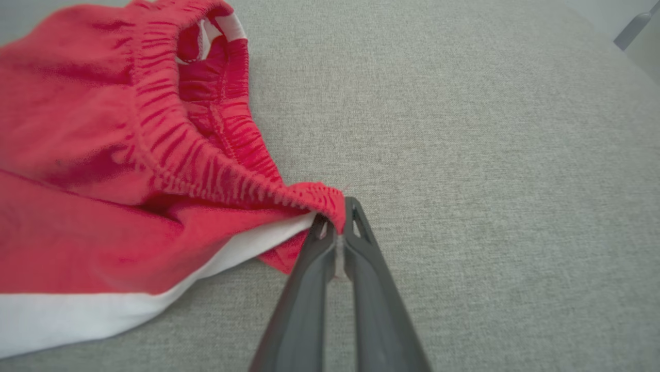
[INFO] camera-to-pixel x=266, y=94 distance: 16.9 cm
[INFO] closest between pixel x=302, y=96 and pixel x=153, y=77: Pixel x=153, y=77
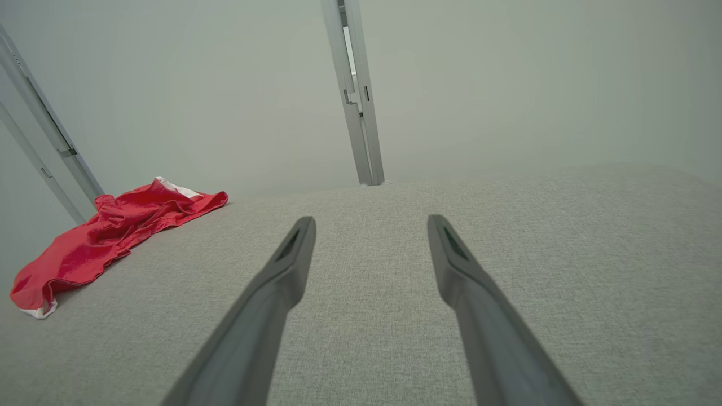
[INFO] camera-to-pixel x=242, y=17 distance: 65.3 cm
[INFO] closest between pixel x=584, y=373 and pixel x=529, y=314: Pixel x=584, y=373
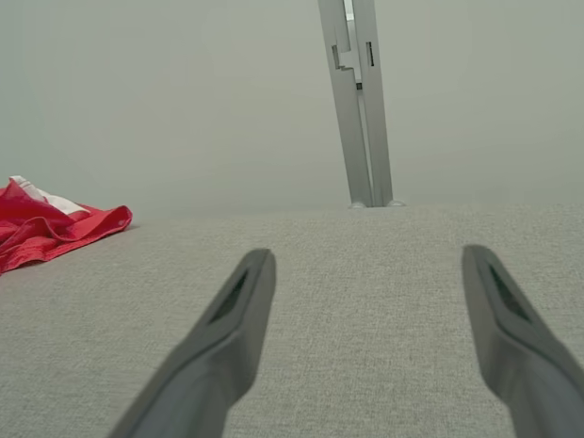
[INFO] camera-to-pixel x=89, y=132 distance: 90.5 cm
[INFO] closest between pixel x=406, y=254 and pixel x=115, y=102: Pixel x=406, y=254
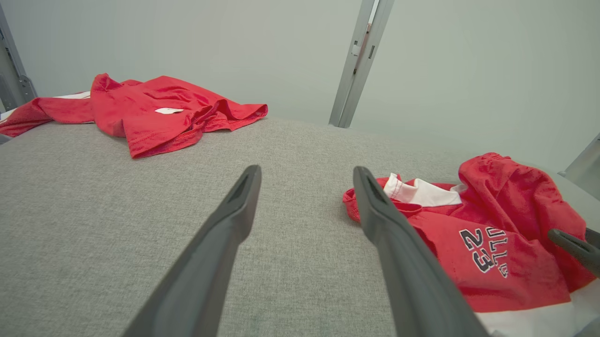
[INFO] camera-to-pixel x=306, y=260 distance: 19.8 cm
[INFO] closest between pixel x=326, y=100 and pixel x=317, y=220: Pixel x=317, y=220
